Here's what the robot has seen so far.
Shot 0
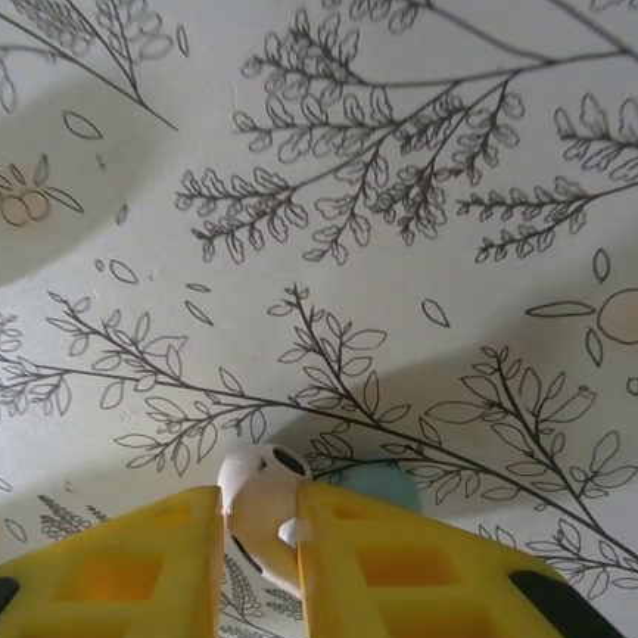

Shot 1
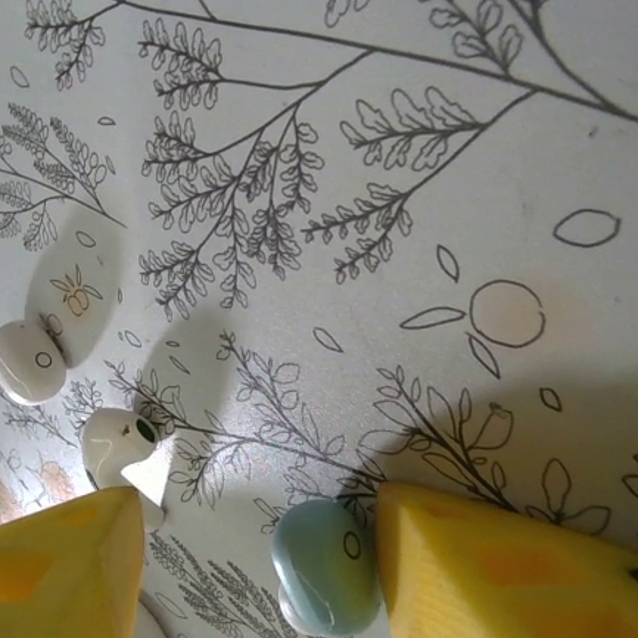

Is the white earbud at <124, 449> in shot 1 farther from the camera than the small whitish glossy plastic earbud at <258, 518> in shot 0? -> Yes
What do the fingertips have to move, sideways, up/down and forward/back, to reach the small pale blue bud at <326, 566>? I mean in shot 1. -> 1.0 centimeters to the right, 0.4 centimeters down, 0.8 centimeters back
